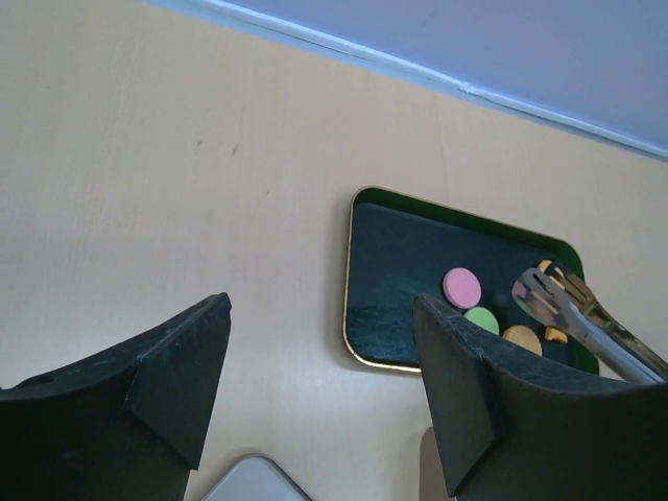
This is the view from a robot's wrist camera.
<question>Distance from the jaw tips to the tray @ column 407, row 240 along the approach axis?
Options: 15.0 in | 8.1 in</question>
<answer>8.1 in</answer>
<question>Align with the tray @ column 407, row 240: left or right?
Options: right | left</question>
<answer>right</answer>
